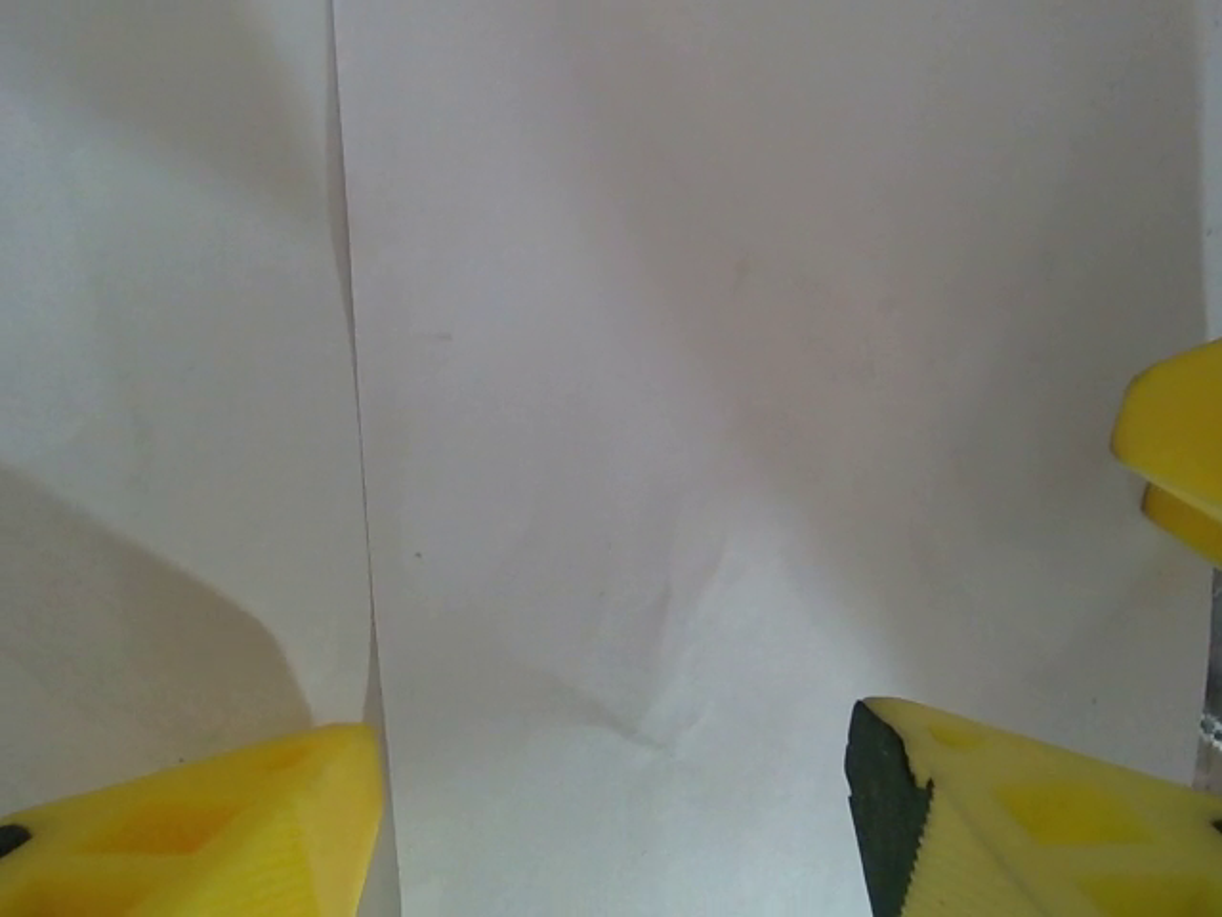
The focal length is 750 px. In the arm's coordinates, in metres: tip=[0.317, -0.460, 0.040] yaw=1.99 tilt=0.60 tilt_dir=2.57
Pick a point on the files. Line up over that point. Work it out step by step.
Files: pixel (726, 383)
Where the gripper would land: (546, 680)
Error right in the image ≈ 0.031 m
Error up in the image ≈ 0.043 m
Image right, in the arm's axes = (cos(yaw), sin(yaw)) = (cos(1.99), sin(1.99)) = (-0.407, 0.913)
Image up, in the arm's axes = (-sin(yaw), cos(yaw)) = (-0.913, -0.407)
Move = error right × image right + error up × image up = 0.031 × (-0.407, 0.913) + 0.043 × (-0.913, -0.407) = (-0.052, 0.011) m
Target = tip + move = (0.317, -0.460) + (-0.052, 0.011) = (0.265, -0.449) m
Length of the move = √((-0.052)² + 0.011²) = 0.053 m
Lined up to begin with (within 0.02 m)? 0.053 ≥ 0.02, so no
